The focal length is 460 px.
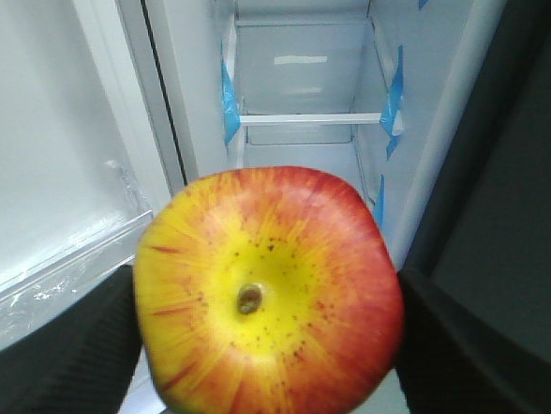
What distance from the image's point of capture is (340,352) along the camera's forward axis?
9.7cm

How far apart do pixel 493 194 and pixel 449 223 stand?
0.093 meters

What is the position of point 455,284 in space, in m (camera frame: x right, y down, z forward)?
(0.315, 0.135, 0.821)

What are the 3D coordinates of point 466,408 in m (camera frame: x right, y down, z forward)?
(0.033, 0.035, 0.083)

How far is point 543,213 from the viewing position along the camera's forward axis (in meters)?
0.637

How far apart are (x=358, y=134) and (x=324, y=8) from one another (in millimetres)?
296

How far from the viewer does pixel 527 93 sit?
1.620 ft

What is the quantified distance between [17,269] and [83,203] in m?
0.101

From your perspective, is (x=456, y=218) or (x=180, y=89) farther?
(x=456, y=218)

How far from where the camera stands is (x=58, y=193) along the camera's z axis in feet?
1.614

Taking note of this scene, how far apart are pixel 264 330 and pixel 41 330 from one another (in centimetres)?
4.2

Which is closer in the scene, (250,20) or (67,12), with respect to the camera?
(67,12)

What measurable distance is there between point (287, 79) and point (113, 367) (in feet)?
3.496

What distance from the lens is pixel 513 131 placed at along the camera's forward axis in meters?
0.537

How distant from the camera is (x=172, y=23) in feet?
1.603

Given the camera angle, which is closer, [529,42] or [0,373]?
[0,373]

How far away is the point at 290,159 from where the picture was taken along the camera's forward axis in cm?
118.4

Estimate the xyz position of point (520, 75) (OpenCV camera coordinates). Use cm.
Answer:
(26.0, -14.0, 49.0)

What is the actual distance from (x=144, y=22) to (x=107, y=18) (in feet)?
0.178

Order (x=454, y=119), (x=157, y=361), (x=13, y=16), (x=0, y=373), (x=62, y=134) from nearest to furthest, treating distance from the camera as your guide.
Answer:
1. (x=0, y=373)
2. (x=157, y=361)
3. (x=13, y=16)
4. (x=62, y=134)
5. (x=454, y=119)

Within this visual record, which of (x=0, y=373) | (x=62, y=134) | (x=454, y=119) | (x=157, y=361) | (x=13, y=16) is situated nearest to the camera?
(x=0, y=373)

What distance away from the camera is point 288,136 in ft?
3.843

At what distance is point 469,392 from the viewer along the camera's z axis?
82 millimetres
